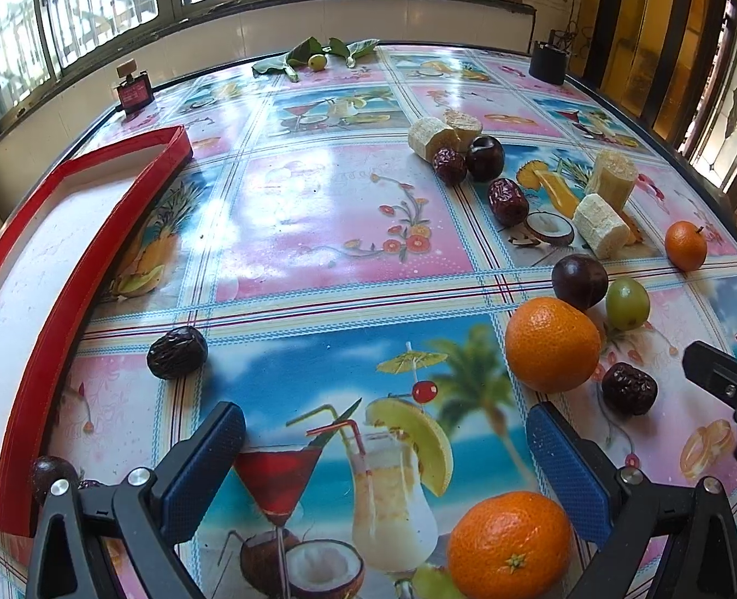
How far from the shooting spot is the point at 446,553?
79 millimetres

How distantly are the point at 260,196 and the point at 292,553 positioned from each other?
0.177 meters

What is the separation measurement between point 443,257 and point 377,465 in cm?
9.4

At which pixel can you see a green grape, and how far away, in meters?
[628,304], 0.113 meters

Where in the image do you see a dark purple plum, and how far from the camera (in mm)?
[579, 282], 118 mm

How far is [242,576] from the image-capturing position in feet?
0.242

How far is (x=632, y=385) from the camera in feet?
0.315

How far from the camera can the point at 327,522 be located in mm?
88

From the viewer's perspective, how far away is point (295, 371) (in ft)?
0.393

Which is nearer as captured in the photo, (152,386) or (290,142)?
(152,386)

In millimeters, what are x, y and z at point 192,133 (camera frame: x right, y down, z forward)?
(-169, -157, 261)

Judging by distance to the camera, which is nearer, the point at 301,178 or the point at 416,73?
the point at 301,178

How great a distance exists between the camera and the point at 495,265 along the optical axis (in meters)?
0.147

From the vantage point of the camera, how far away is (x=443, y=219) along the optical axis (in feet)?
0.549

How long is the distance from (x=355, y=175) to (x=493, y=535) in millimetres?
188

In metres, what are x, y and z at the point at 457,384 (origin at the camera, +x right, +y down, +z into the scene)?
(0.032, 0.030, 0.115)

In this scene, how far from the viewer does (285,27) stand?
0.837m

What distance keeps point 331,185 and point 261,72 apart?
0.326 metres

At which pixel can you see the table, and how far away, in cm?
[336, 221], 16.7 cm

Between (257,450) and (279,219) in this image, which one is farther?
(279,219)
